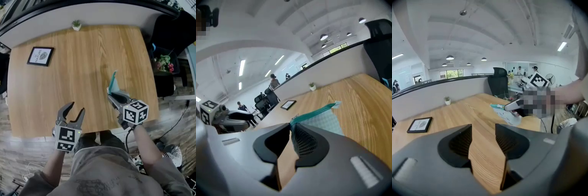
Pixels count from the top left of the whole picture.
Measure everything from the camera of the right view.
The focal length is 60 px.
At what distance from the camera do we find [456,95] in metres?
0.628

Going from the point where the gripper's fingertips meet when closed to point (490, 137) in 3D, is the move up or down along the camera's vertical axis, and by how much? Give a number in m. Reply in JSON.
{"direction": "down", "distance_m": 0.160}

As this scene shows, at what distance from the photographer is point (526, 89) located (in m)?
0.215

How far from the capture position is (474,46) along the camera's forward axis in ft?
12.821

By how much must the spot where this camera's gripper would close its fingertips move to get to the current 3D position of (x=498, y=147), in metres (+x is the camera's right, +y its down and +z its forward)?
(0.048, 0.184, 0.114)

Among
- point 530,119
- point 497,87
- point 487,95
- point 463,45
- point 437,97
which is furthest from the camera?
point 463,45

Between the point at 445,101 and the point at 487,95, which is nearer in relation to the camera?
the point at 445,101

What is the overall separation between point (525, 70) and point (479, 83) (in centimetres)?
515.5

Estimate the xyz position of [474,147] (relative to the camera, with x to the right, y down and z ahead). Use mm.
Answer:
(-67, 236, 217)

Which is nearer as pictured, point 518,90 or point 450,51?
point 518,90

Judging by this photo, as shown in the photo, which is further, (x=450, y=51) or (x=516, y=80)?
(x=450, y=51)

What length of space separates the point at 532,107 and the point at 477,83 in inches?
30.26

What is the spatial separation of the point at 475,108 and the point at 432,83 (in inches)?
20.36

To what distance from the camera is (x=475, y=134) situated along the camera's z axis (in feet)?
0.933

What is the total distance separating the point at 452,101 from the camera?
0.607m

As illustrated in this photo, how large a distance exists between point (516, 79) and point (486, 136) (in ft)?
7.512

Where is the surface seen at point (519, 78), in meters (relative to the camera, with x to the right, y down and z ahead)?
(1.403, -0.924, 2.533)

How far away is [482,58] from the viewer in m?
4.584

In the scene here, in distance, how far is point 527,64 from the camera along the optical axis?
12.969 ft

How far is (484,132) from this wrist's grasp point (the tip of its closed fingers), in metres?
0.242

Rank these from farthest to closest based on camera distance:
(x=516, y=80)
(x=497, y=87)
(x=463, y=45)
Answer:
(x=463, y=45), (x=516, y=80), (x=497, y=87)

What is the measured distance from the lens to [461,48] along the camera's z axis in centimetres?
358.1

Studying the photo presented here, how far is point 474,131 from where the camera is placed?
0.300 meters

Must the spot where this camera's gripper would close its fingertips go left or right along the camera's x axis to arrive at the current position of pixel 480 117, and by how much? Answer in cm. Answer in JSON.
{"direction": "left", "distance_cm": 6.6}

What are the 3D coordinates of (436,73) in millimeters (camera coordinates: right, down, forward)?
(-5245, -2416, 3994)

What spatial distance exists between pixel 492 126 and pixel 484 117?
0.342 feet

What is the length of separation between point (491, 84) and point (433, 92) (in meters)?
0.790
